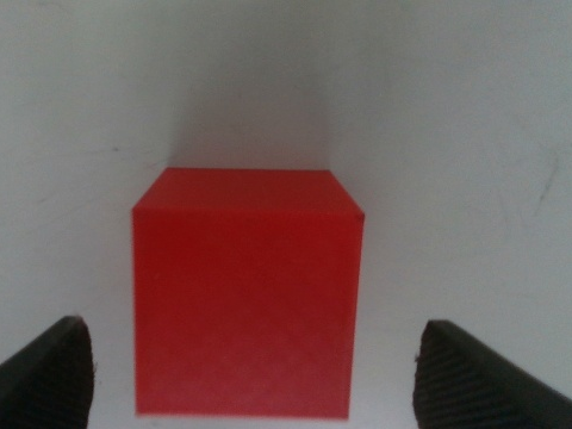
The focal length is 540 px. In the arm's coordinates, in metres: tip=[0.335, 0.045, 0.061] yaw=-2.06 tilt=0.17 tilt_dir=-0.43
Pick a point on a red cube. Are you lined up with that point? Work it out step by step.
Red cube: at (248, 292)
Going straight down, the gripper lands at: (249, 362)
Offset right in the image ≈ -0.001 m
Offset up in the image ≈ 0.019 m
Image right, in the arm's axes = (cos(yaw), sin(yaw)) = (cos(-2.06), sin(-2.06)) = (-0.470, -0.883)
Image up, in the arm's axes = (-sin(yaw), cos(yaw)) = (0.883, -0.470)
Move = offset right × image right + offset up × image up = -0.001 × (-0.470, -0.883) + 0.019 × (0.883, -0.470) = (0.017, -0.008) m
Goal = tip + move = (0.335, 0.045) + (0.017, -0.008) = (0.352, 0.037) m
Distance to move = √(0.017² + (-0.008)²) = 0.019 m
Lined up (within 0.02 m)? 0.019 < 0.02, so yes
